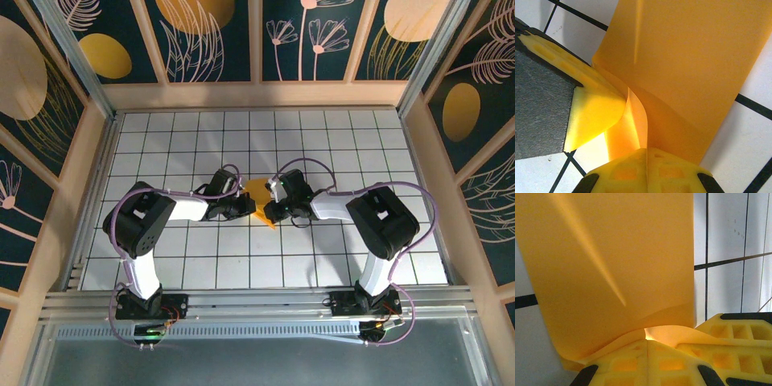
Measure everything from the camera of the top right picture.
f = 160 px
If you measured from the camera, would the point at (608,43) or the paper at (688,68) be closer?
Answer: The paper at (688,68) is in front.
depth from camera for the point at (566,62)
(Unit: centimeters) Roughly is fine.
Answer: 8cm or so.
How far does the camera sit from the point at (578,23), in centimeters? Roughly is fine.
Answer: About 13cm.
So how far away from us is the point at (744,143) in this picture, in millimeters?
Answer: It's 75mm away.
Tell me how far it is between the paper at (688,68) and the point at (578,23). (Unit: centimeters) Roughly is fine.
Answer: ~10cm
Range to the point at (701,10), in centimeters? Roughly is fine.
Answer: Roughly 9cm from the viewpoint.
